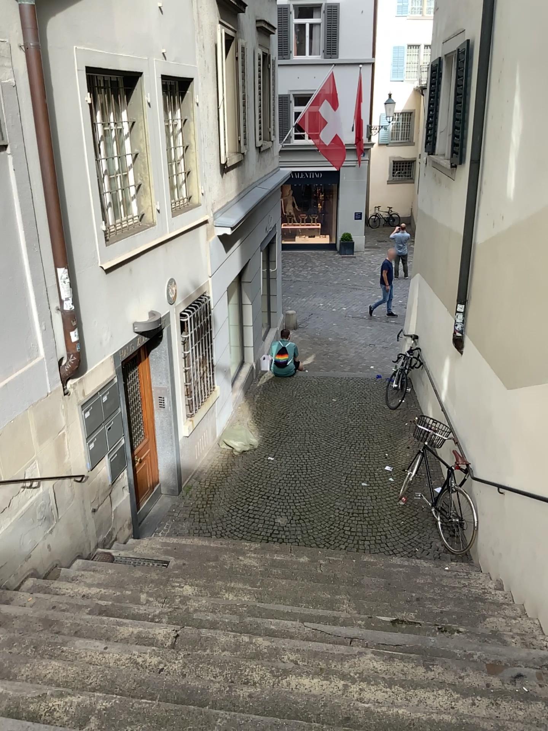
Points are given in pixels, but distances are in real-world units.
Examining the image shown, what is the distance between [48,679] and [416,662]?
73.3 inches

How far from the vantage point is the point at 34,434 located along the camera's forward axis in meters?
4.31

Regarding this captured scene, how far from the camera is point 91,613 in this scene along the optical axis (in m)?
3.73

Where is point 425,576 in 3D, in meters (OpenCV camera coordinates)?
(1.23, 1.77, 4.91)

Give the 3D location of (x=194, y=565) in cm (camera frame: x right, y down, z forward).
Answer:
(-64, 169, 494)

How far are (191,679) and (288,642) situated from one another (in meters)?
0.75

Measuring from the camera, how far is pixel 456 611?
13.6 ft

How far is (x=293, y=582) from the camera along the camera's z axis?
462cm

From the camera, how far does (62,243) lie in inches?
174

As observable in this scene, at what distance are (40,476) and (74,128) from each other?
2.57 m

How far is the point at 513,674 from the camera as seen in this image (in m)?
3.18

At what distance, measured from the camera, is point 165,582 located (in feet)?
14.7

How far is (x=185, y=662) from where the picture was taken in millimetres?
3035

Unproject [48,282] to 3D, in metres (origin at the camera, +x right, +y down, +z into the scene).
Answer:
(-1.58, -0.53, 4.28)

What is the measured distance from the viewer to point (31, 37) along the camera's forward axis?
389cm
